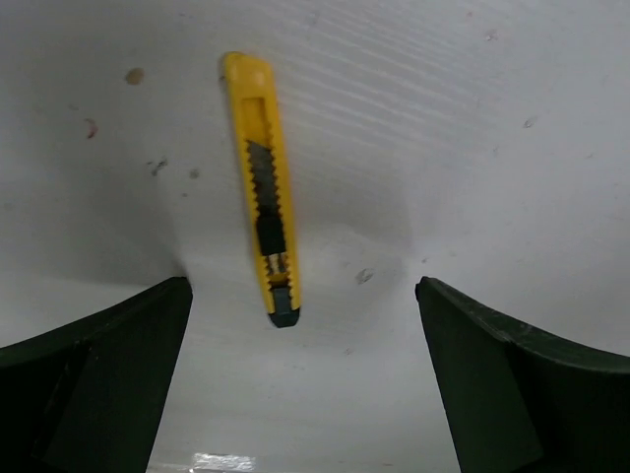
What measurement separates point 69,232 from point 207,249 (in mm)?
47

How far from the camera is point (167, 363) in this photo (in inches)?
5.07

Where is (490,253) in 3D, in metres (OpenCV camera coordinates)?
(0.073, 0.005, 0.162)

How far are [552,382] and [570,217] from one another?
4.57 inches

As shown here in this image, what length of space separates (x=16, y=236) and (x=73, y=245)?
1.8 cm

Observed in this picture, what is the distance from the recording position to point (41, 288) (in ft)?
0.470

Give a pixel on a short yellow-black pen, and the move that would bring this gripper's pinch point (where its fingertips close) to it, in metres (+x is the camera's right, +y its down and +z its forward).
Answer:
[264,188], offset (-0.012, -0.034, -0.022)

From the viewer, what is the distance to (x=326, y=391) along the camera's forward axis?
200mm

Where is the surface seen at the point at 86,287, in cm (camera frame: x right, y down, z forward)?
(-8.8, 1.7, 14.6)

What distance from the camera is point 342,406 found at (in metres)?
0.209

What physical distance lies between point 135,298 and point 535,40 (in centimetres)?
14.5

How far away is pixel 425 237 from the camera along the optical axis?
15.3cm

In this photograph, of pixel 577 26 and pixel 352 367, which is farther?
pixel 352 367

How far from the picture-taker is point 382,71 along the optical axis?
0.381ft

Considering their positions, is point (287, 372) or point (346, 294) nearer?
point (346, 294)

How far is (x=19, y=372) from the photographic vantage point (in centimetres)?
6.5

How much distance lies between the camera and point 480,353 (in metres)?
0.094

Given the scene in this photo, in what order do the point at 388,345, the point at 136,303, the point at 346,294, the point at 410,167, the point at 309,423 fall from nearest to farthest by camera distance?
the point at 136,303 → the point at 410,167 → the point at 346,294 → the point at 388,345 → the point at 309,423
